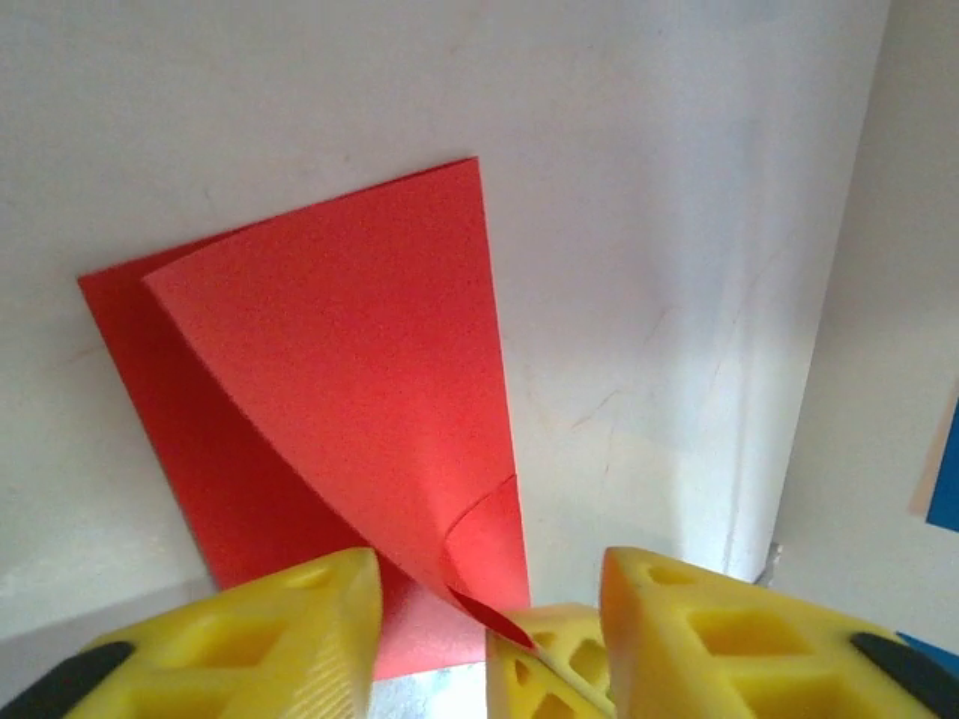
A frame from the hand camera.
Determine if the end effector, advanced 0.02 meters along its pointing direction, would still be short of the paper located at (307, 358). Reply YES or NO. YES
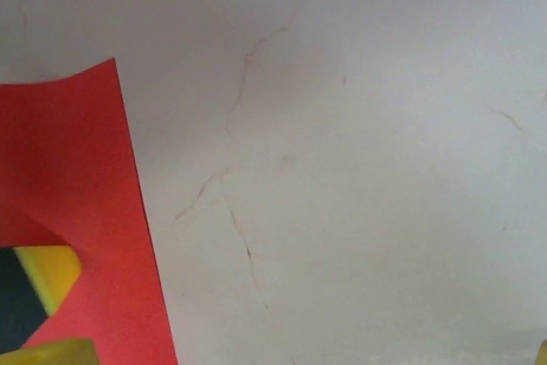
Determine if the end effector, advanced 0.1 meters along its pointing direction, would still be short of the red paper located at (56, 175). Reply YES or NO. YES
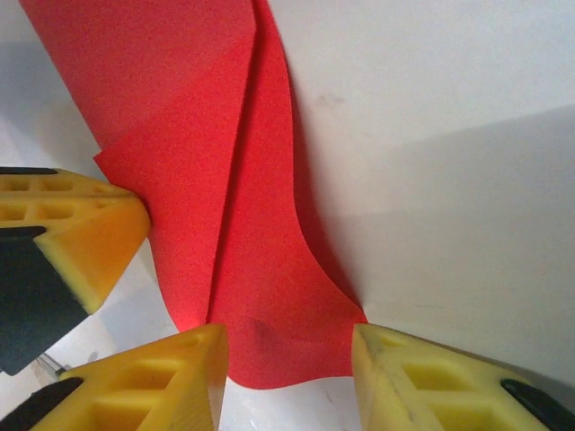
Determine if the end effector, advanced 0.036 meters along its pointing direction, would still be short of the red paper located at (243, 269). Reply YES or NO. NO
